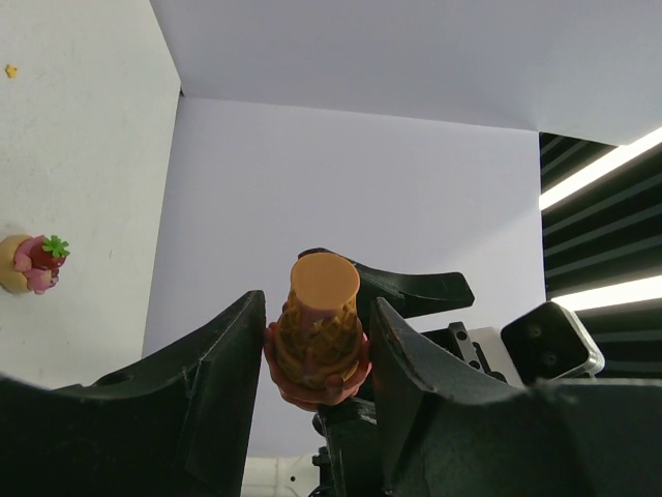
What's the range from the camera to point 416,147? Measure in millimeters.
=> The camera is 1044mm from point 416,147.
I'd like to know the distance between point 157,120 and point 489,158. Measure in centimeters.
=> About 80.6cm apart.
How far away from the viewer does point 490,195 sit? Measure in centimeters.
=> About 103.7cm from the camera.
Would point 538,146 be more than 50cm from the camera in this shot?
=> yes
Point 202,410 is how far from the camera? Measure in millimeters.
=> Around 70mm.
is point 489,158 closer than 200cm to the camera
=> yes
